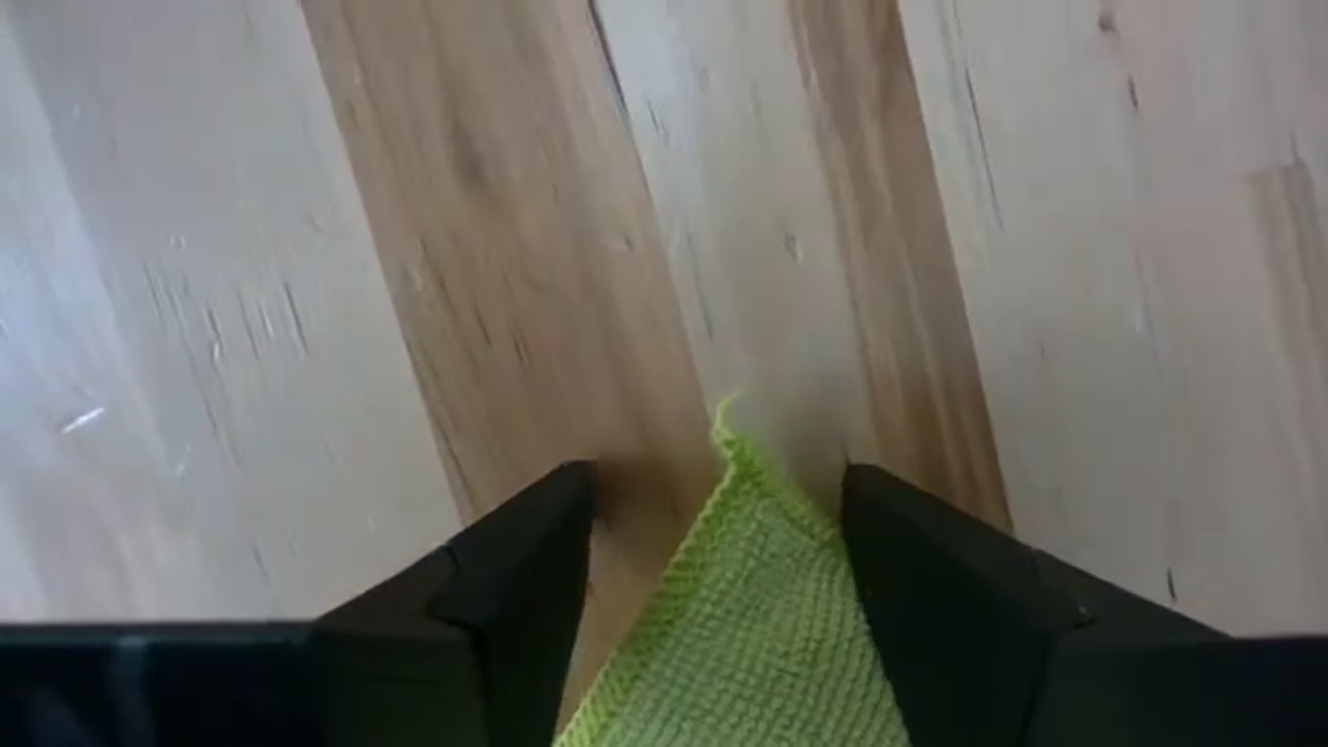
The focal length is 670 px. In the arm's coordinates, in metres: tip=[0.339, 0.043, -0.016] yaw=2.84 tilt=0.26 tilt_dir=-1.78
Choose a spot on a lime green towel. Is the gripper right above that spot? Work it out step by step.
Lime green towel: at (743, 667)
Spot straight below the gripper: (730, 496)
Gap right in the picture ~ 0.001 m
Gap up in the picture ~ -0.028 m
Picture right, in the arm's axes = (cos(yaw), sin(yaw)) = (cos(2.84), sin(2.84)) = (-0.955, 0.297)
Picture up, in the arm's axes = (-sin(yaw), cos(yaw)) = (-0.297, -0.955)
Move = gap right * picture right + gap up * picture up = 0.001 * (-0.955, 0.297) + (-0.028) * (-0.297, -0.955) = (0.007, 0.027) m
Target = tip + move = (0.339, 0.043) + (0.007, 0.027) = (0.346, 0.070) m
Length of the move = sqrt(0.007**2 + 0.027**2) = 0.028 m
Lined up (within 0.02 m)? 0.028 >= 0.02, so no
